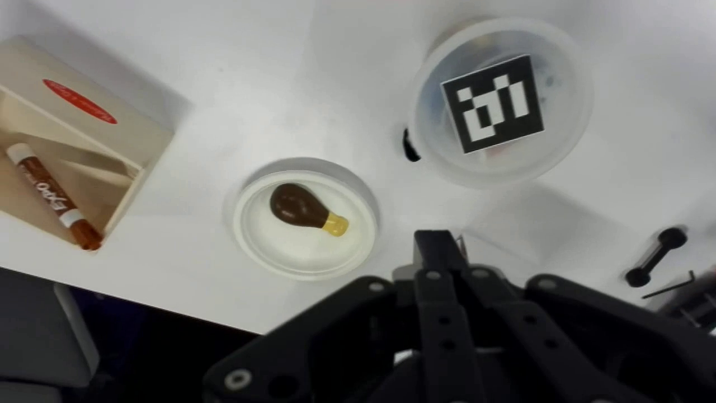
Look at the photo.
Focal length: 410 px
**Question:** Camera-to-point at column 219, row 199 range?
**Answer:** 43 cm

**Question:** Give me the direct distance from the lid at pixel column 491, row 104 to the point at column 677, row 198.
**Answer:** 28 cm

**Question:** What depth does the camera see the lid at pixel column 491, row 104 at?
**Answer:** 27 cm

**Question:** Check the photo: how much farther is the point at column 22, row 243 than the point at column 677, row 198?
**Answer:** 6 cm

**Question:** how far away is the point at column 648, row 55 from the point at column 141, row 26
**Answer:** 40 cm

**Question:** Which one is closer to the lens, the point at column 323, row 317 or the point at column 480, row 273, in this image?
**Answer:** the point at column 323, row 317

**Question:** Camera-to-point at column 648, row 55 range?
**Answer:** 32 cm

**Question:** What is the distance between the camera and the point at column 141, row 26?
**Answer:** 32 cm

